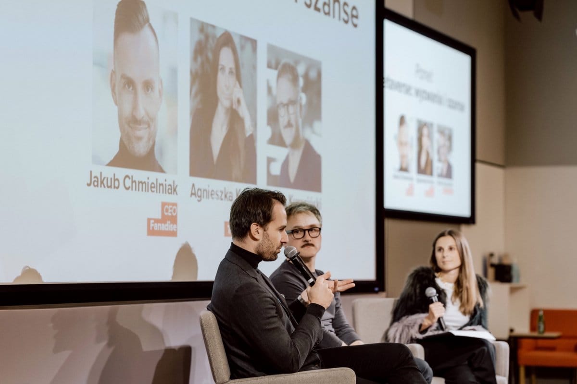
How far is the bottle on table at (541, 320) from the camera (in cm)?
1289.1
